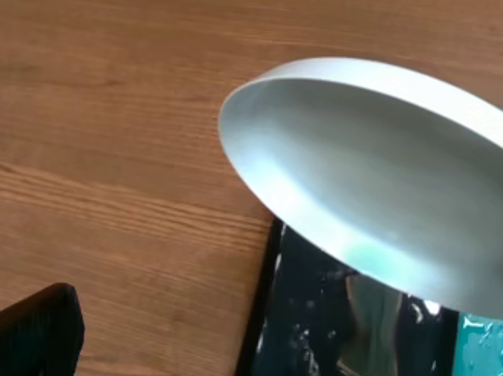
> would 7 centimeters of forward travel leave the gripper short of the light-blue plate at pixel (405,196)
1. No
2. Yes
2
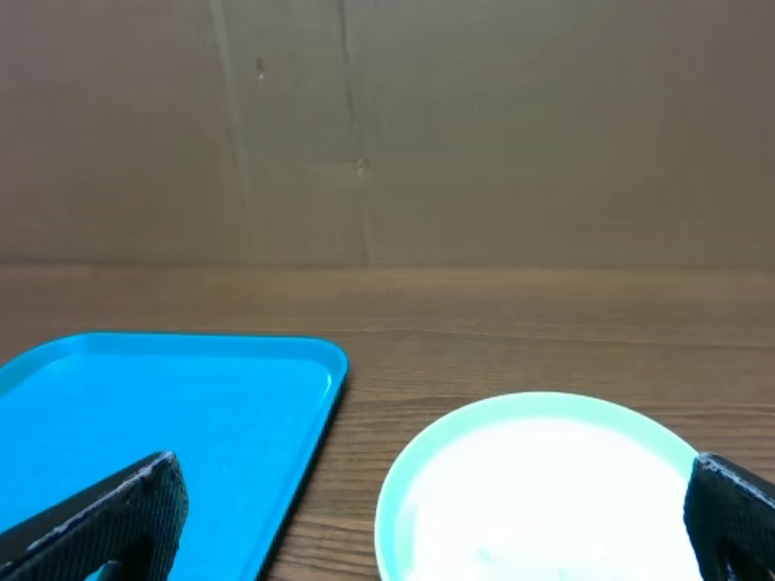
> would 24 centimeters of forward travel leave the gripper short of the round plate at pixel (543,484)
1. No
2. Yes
1
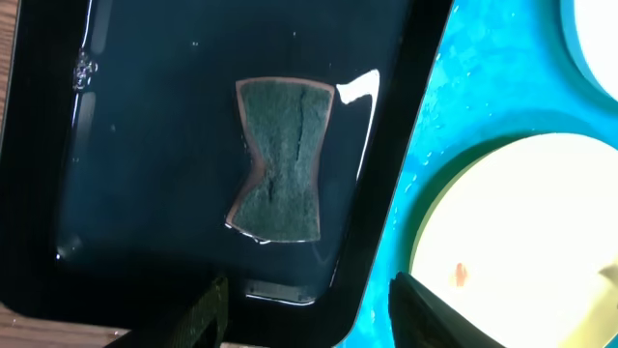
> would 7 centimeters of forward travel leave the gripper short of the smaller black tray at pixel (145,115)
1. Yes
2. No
1
